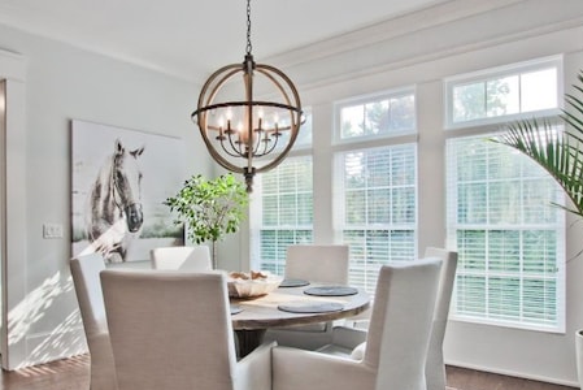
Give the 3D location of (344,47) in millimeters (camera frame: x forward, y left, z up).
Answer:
(4349, -487, 1364)

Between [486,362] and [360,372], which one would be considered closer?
[360,372]

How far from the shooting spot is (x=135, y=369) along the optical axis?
1707mm

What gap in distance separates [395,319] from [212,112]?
12.5 feet

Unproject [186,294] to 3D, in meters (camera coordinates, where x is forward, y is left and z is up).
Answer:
(1.60, 0.38, -0.36)

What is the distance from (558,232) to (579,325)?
651 millimetres

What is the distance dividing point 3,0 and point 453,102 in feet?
11.8

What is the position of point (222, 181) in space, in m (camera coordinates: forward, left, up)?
(4.64, 0.71, 0.14)

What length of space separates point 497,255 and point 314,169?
1825mm

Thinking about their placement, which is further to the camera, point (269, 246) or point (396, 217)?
point (269, 246)

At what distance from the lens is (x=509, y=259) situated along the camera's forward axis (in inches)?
136

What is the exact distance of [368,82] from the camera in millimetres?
4202

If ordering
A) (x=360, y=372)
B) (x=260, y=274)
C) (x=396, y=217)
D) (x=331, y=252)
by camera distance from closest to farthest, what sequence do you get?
(x=360, y=372)
(x=260, y=274)
(x=331, y=252)
(x=396, y=217)

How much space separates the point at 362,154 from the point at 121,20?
2386 mm

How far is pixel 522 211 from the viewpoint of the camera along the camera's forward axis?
3.42 m

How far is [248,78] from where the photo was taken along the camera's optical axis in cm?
253

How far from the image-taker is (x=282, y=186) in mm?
4850

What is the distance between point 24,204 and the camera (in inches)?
144

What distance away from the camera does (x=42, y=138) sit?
12.6ft

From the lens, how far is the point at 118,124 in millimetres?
4437

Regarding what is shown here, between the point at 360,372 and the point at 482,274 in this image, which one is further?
the point at 482,274

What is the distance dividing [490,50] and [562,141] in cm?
90

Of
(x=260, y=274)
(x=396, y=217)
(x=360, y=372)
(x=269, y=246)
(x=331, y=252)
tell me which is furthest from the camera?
(x=269, y=246)
